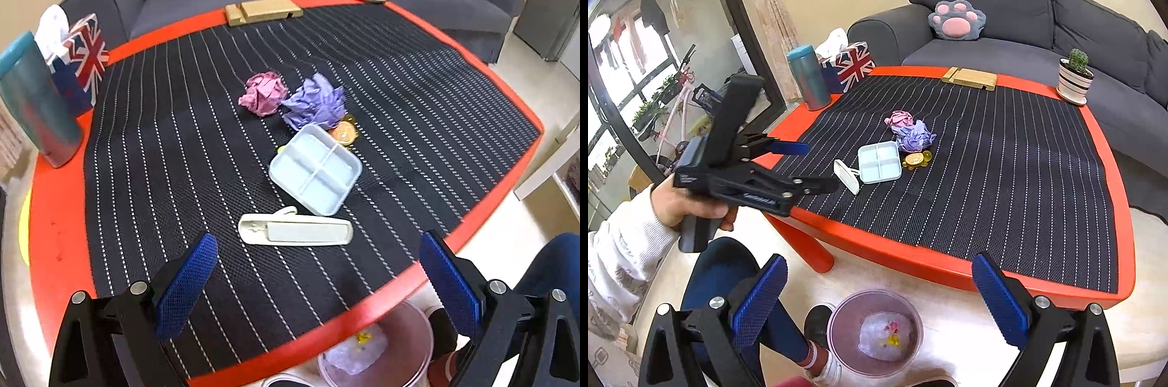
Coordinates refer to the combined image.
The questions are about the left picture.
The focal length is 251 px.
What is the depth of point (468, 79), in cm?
32.4
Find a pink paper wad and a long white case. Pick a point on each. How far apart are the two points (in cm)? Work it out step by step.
Pink paper wad: at (261, 92), depth: about 20.7 cm
Long white case: at (295, 230), depth: about 15.9 cm
Gap in the image plane: about 11.2 cm
Depth gap = 20.7 - 15.9 = 4.8 cm
Total distance = sqrt(gap in the image plane^2 + depth gap^2) = sqrt(11.2^2 + 4.8^2) = 12.2 cm
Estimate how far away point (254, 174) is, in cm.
19.9
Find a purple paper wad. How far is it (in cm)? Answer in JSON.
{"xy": [315, 102], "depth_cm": 20.7}
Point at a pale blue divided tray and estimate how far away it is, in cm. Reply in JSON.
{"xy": [315, 170], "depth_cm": 18.6}
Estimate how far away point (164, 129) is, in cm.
21.1
